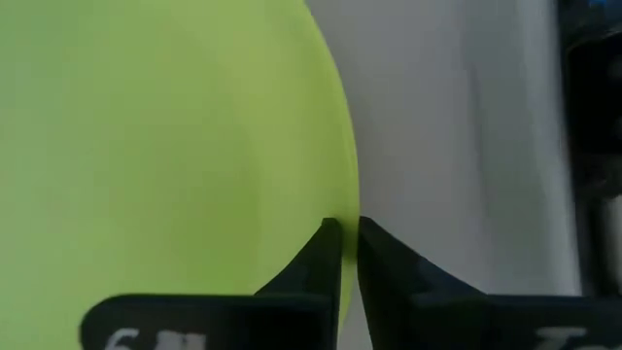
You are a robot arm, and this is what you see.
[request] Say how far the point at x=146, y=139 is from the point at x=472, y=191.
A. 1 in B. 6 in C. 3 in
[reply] B. 6 in
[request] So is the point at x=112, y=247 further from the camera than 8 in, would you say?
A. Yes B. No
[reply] B. No
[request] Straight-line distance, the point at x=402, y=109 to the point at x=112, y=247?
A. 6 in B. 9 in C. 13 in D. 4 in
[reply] A. 6 in
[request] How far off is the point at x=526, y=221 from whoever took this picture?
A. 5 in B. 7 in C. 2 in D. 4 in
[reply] A. 5 in
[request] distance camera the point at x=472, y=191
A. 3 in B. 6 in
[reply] B. 6 in
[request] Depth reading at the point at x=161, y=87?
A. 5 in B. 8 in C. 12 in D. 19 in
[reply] A. 5 in
